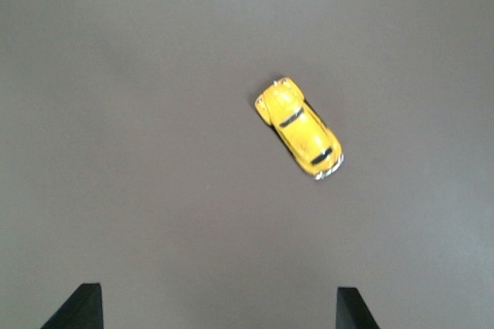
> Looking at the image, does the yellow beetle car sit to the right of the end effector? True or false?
True
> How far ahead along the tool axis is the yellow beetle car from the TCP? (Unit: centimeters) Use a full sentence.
The approach-axis offset between the TCP and the yellow beetle car is 23 cm.
